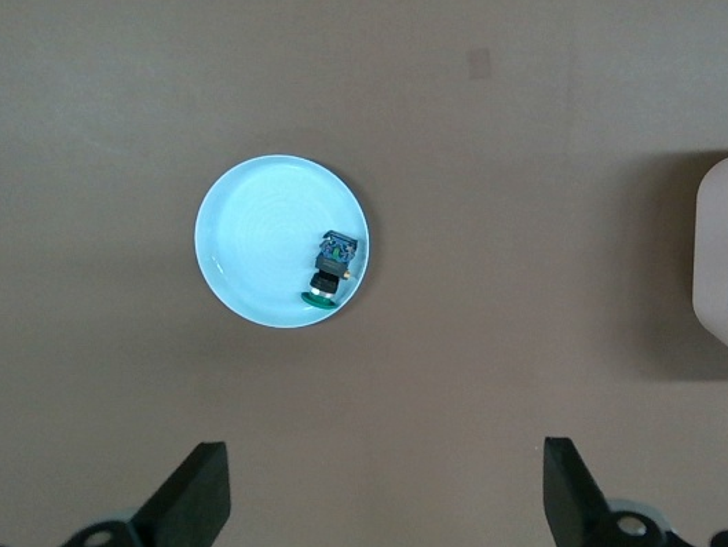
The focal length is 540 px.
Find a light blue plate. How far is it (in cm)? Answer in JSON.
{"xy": [267, 212], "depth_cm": 56.9}
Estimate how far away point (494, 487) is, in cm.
62.0
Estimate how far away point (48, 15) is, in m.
0.541
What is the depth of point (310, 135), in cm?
55.7
